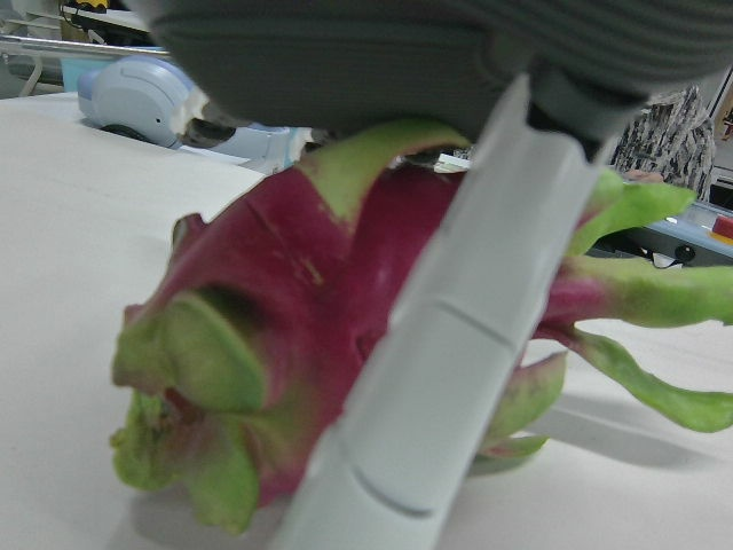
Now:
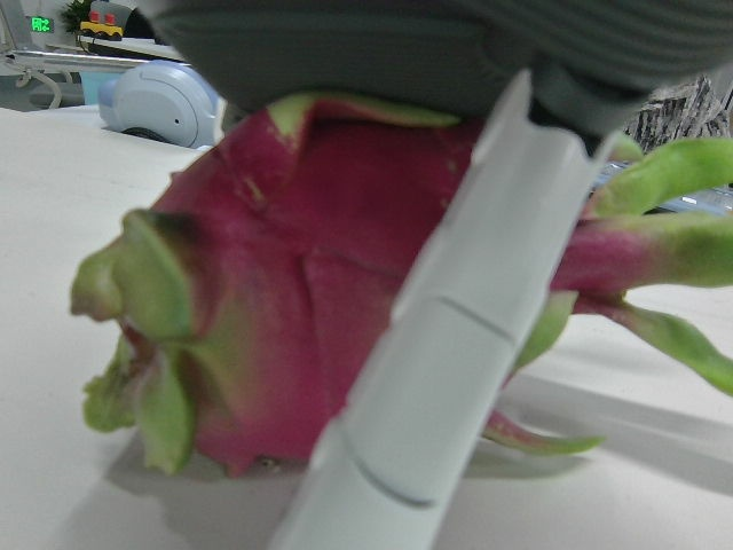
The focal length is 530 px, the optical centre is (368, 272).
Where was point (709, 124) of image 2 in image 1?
[694, 131]
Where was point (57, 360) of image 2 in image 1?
[26, 405]
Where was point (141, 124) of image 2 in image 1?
[122, 121]
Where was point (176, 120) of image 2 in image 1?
[158, 120]
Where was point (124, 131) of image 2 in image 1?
[103, 127]
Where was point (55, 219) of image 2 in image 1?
[28, 234]
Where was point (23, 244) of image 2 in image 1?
out of view
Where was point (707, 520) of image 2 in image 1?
out of view
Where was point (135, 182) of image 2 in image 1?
[114, 190]
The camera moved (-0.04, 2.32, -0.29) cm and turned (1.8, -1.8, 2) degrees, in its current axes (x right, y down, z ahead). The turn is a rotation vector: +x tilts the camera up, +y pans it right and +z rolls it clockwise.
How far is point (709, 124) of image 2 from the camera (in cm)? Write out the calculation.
Match in image 1: (694, 131)
Lens distortion: small
Corrected for the turn = (694, 131) rotated by (-1.8, 1.8, -2) degrees = (710, 134)
Shift in y = 134 - 124 = 10 px
Pixels from centre = 134 - 272 = -138 px
Depth = (focal length · move down - pixels from centre · move ahead) / shift = (530 · 2.32 - (-138) · (-0.29)) / 10 = (1229.6 - 40.02) / 10 = 1189.58 / 10 = 119.0 cm
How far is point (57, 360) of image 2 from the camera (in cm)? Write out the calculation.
Match in image 1: (26, 405)
Lens distortion: small
Corrected for the turn = (26, 405) rotated by (-1.8, 1.8, -2) degrees = (51, 432)
Shift in y = 432 - 360 = 72 px
Pixels from centre = 432 - 272 = 160 px
Depth = (focal length · move down - pixels from centre · move ahead) / shift = (530 · 2.32 - 160 · (-0.29)) / 72 = (1229.6 - (-46.4)) / 72 = 1276 / 72 = 17.7 cm
